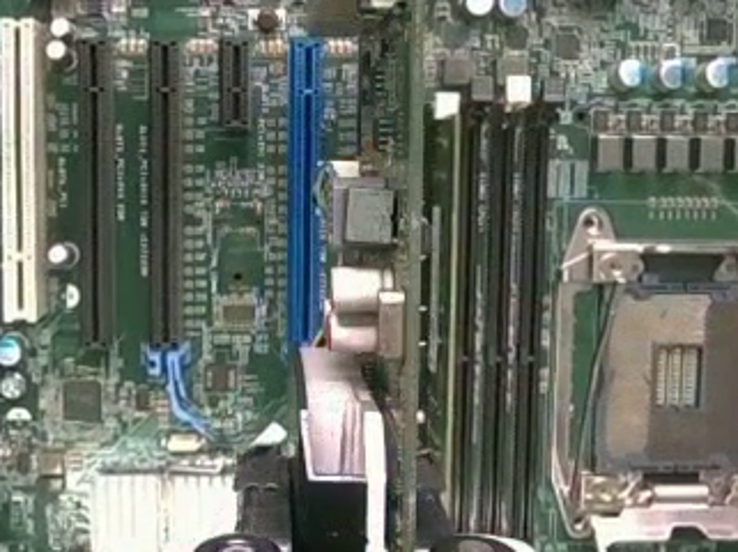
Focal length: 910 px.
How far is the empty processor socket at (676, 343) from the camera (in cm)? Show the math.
Real size ≈ 8.2 cm
Edge pixels: (673, 504), (678, 239)
Size in pixels = √((678 − 673)² + (504 − 239)²) = 265 px
Distance = focal length × real size ÷ size in pixels = 910 × 8.2 ÷ 265 = 28.2 cm
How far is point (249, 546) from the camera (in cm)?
11.1
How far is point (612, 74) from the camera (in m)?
0.268
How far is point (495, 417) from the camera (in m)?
0.276
